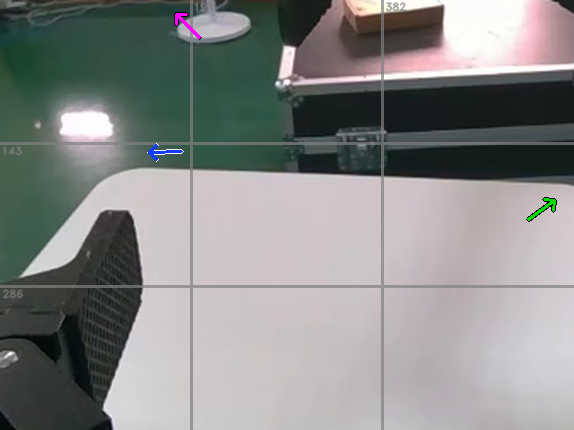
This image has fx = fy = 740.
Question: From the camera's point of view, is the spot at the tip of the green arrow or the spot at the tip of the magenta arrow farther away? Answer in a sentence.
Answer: Comparing the spot at the tip of the green arrow and the spot at the tip of the magenta arrow, the more distant object is the spot at the tip of the magenta arrow.

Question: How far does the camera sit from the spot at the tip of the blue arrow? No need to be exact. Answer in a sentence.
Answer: Along the camera's viewing axis, the spot at the tip of the blue arrow is 2.5 m out.

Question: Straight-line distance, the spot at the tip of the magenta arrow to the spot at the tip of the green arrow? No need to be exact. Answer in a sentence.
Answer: In the real scene, the spot at the tip of the magenta arrow and the spot at the tip of the green arrow are separated by 3.1 m, point to point.

